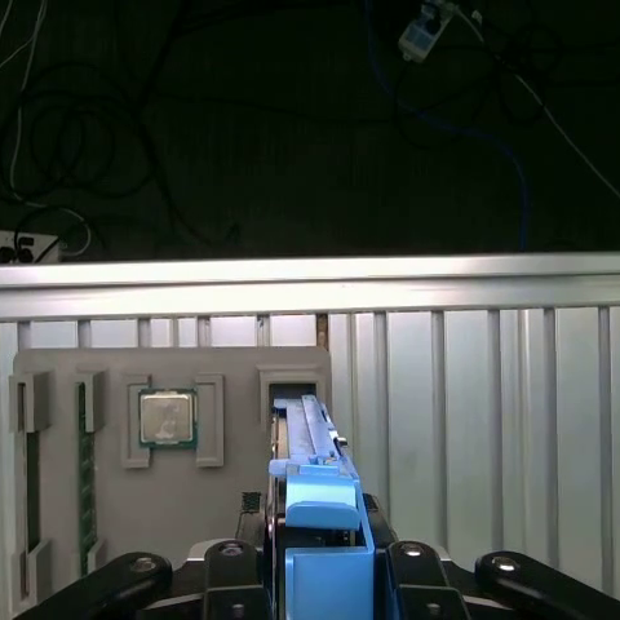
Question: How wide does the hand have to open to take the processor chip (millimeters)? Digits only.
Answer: 34

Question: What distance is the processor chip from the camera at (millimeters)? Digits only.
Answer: 322

